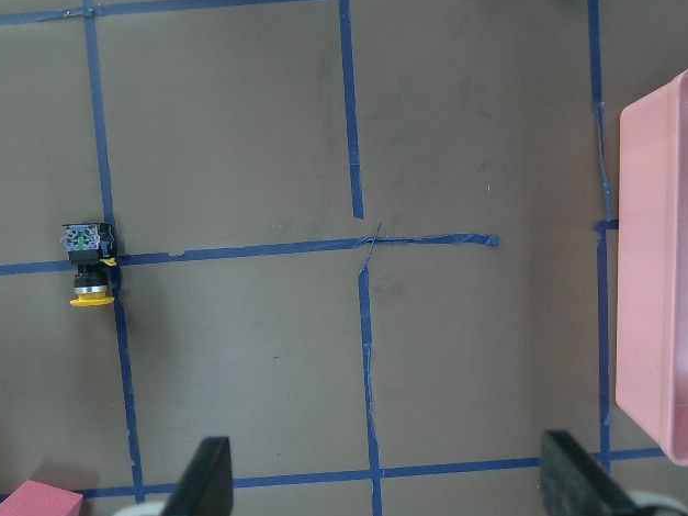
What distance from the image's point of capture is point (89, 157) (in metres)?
0.494

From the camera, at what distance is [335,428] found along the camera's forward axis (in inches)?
20.20

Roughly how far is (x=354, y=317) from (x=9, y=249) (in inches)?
13.70

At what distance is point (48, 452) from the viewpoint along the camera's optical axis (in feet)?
1.685

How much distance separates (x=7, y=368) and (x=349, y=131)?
0.416 m

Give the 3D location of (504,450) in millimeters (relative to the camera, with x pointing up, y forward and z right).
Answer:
(-196, 515, 163)

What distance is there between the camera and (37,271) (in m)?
0.503

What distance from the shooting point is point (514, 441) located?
51.5 centimetres

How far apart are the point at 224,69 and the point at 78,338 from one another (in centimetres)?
30.2

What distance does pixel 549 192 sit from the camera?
1.636ft

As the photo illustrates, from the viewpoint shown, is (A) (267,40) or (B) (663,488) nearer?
(A) (267,40)

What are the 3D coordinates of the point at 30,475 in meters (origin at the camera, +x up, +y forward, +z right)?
(-0.223, 0.515, -0.321)

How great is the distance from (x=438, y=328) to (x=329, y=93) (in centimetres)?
25.3

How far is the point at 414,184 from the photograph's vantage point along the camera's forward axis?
49.7 cm

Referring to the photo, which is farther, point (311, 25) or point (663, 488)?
point (663, 488)

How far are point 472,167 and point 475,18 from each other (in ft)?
0.462

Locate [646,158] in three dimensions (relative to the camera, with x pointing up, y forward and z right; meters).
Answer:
(0.087, 0.446, 0.266)

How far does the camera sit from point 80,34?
1.593 ft

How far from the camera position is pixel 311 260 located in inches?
19.76

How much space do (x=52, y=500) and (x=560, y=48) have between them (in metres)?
0.664
